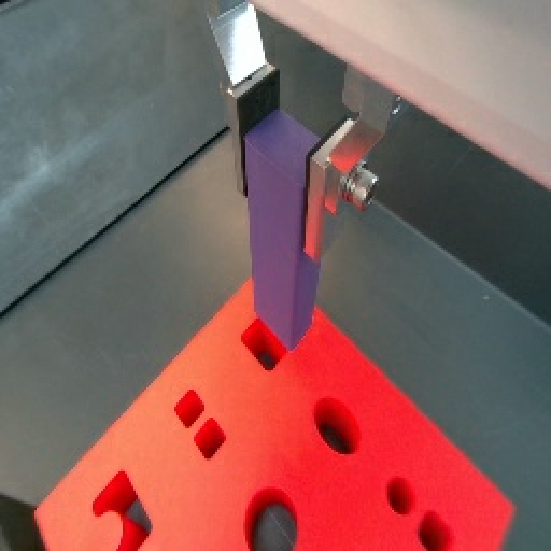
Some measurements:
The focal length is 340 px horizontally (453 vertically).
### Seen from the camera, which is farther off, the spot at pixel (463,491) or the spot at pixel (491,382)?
spot at pixel (491,382)

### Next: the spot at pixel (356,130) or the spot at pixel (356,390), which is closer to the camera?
spot at pixel (356,130)

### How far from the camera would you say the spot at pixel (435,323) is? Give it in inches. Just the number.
13.1

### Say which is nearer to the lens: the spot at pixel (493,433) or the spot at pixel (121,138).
spot at pixel (493,433)

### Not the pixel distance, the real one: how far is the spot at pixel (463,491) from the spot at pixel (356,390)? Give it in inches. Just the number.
3.3

